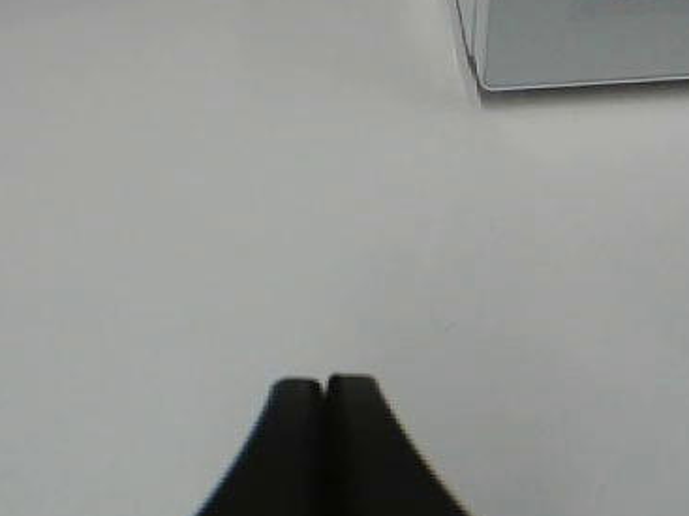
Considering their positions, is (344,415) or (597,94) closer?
(344,415)

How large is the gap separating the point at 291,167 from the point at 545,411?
19.5cm

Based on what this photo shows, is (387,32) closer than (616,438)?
No

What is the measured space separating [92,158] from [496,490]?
0.29 meters

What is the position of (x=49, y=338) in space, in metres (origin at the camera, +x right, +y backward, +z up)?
(-0.142, -0.447, -0.039)

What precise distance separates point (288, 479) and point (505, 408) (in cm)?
33.2

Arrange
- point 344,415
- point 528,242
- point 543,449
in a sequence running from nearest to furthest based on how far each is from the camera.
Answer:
point 344,415
point 543,449
point 528,242

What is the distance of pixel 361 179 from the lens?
1.663ft

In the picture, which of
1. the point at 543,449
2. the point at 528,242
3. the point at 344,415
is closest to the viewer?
the point at 344,415

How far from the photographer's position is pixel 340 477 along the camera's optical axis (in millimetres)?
95

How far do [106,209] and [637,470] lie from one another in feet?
0.97

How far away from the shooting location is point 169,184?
0.51 m

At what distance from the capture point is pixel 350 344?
437mm

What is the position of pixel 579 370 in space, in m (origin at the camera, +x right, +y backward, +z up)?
(0.105, -0.423, -0.050)

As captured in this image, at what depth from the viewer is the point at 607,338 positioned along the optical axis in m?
0.43

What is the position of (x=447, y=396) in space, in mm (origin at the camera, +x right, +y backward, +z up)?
(46, -418, -61)

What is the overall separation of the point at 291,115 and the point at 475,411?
21.9cm

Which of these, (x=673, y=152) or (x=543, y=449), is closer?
(x=543, y=449)

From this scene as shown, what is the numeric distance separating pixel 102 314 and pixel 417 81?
0.768ft

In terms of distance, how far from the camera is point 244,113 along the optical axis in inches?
21.45

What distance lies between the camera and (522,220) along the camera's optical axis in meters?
0.48

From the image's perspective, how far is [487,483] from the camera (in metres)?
0.39

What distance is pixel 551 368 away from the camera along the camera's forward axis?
0.42 m
